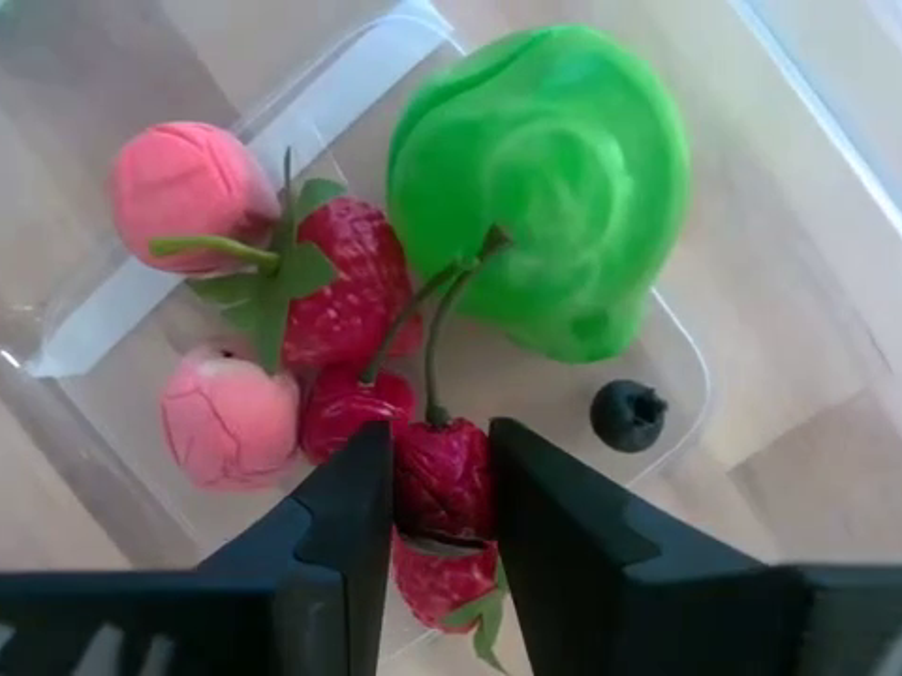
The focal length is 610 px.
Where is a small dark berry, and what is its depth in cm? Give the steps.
Location: (626, 406)
Edge pixels: (593, 405), (662, 428)
Size in the image = √((662 - 593)² + (428 - 405)²) = 73 px
True size ≈ 1.4 cm
Depth = focal length · true size / size in the image = 610 · 1.4 / 73 = 11.7 cm
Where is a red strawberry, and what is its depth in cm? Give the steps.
Location: (342, 318)
Edge pixels: (341, 360), (362, 202)
Size in the image = √((362 - 341)² + (360 - 202)²) = 159 px
True size ≈ 2.9 cm
Depth = focal length · true size / size in the image = 610 · 2.9 / 159 = 11.1 cm
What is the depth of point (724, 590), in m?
0.04
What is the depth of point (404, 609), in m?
0.14
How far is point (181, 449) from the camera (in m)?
0.12
